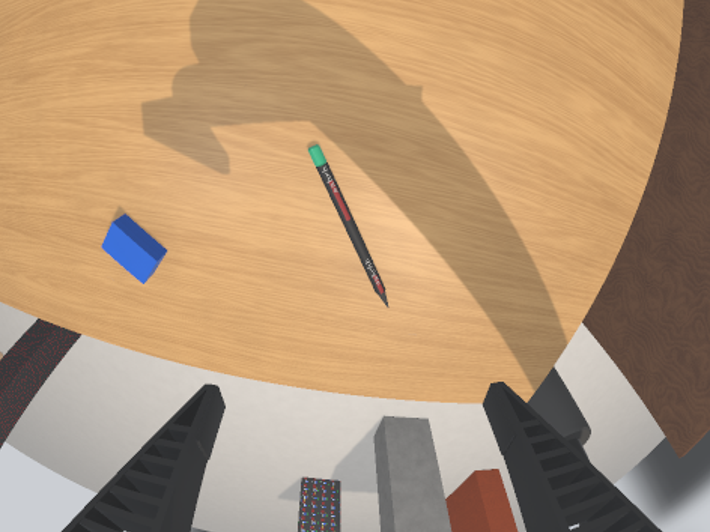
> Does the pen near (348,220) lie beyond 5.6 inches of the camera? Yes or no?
Yes.
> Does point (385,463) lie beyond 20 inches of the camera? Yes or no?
Yes.
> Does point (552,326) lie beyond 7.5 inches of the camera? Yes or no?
Yes.
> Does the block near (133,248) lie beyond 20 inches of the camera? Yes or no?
No.
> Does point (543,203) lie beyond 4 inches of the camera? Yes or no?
Yes.
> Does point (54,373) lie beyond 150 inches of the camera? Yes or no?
No.
